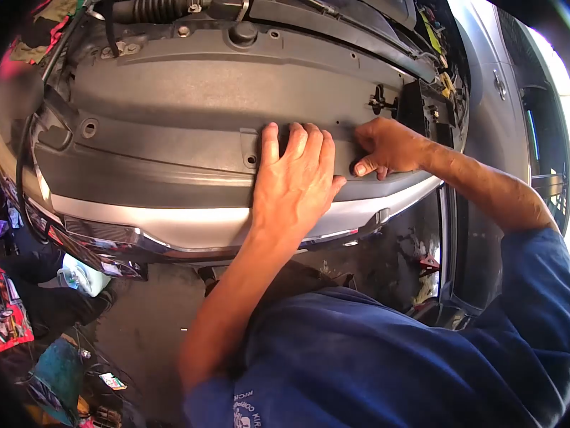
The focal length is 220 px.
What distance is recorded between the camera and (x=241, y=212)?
0.257 m

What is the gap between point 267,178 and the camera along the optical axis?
0.226 metres

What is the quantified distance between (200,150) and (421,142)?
259mm

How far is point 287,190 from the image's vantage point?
0.752 ft

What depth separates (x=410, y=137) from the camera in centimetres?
23.3

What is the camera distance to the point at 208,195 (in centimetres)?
22.3

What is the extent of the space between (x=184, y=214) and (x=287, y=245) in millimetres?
117

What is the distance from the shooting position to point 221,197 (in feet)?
0.765

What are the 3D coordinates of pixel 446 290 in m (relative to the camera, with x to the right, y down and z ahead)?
(1.526, 0.741, 1.569)

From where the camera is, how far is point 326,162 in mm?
237

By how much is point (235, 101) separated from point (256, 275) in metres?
0.205

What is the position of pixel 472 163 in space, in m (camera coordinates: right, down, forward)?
(0.226, -0.061, 0.186)

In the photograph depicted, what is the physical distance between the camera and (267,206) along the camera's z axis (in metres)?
0.235

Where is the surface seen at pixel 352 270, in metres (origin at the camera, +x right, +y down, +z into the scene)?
(0.556, 0.466, 1.709)

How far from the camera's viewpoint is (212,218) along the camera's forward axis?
9.44 inches
